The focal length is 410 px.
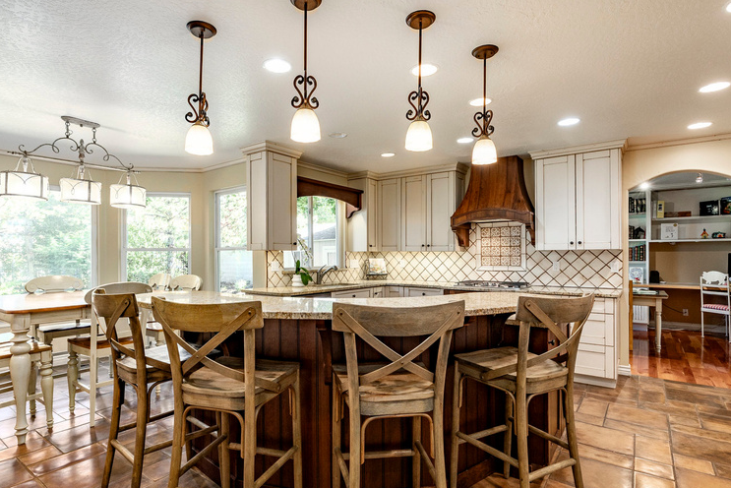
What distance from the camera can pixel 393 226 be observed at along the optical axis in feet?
18.8

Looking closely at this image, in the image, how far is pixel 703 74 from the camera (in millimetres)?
2744

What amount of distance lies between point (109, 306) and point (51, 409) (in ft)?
5.62

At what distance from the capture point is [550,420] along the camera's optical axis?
248 cm

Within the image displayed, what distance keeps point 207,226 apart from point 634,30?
15.9 feet

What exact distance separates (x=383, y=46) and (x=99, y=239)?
4425 mm

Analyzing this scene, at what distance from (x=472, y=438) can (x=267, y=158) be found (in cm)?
326

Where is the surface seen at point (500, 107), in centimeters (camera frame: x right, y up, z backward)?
(104, 105, -331)

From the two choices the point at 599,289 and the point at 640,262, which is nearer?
the point at 599,289

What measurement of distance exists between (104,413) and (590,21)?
417 cm

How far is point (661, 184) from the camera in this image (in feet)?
24.4

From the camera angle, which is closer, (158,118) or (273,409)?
(273,409)

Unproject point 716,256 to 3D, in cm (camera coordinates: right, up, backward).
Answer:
(600, -23, -729)

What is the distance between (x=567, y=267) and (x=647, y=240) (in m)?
3.62

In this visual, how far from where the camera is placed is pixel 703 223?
7.42m

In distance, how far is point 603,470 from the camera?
2.40m

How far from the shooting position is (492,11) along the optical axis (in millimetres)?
2005

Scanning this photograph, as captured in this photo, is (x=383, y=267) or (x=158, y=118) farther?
(x=383, y=267)

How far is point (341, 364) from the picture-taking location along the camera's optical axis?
6.15 feet

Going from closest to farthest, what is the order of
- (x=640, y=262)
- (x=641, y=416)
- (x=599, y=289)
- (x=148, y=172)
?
(x=641, y=416) → (x=599, y=289) → (x=148, y=172) → (x=640, y=262)

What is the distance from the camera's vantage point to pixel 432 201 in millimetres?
5447

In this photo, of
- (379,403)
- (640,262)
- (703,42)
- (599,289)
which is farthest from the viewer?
(640,262)

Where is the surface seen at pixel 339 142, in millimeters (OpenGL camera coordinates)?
(-273, 1026, -4231)
